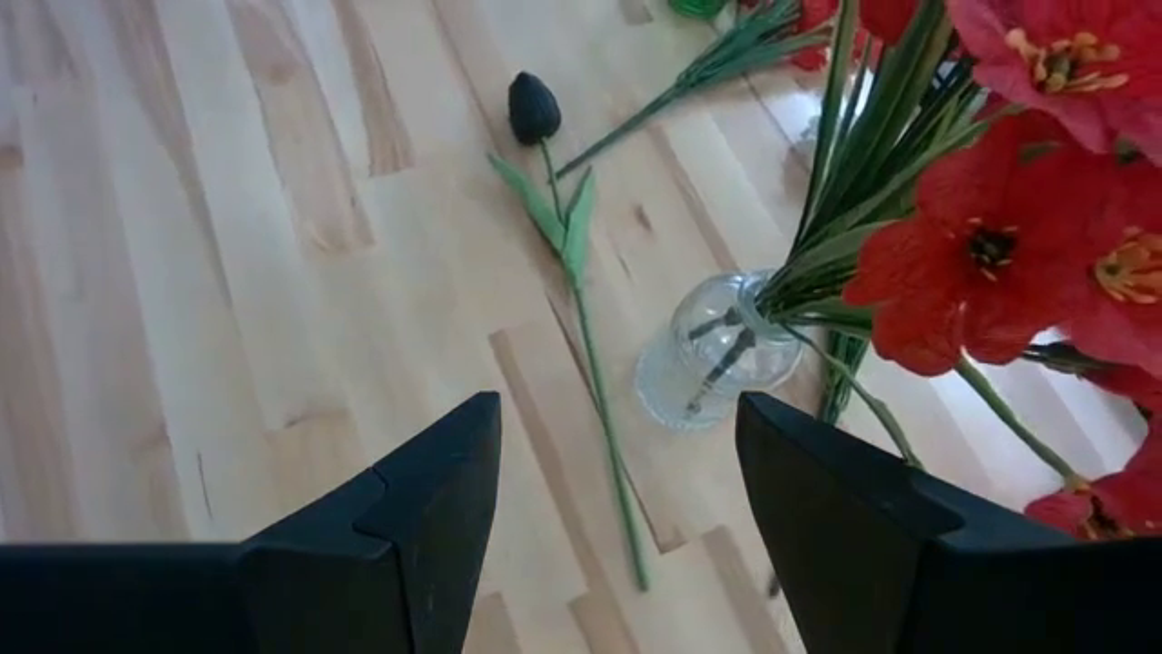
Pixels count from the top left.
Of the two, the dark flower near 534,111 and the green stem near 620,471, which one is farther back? the dark flower
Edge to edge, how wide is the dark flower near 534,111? 3.2 cm
